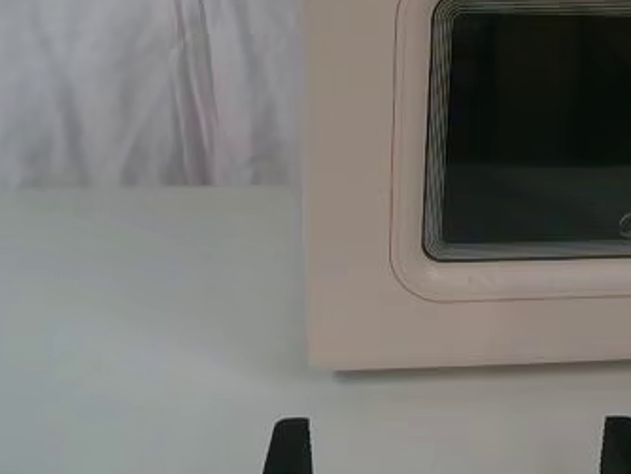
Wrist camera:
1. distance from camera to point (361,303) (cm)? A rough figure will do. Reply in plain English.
Point (361,303) appears at a camera distance of 35 cm.
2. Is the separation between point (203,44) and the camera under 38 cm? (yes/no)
no
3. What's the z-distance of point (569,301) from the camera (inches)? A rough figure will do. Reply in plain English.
Point (569,301) sits 14 in from the camera.
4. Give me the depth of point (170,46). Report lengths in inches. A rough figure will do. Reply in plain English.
Point (170,46) sits 26 in from the camera.
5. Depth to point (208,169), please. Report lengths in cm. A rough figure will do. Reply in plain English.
The camera is separated from point (208,169) by 70 cm.
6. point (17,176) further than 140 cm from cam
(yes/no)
no
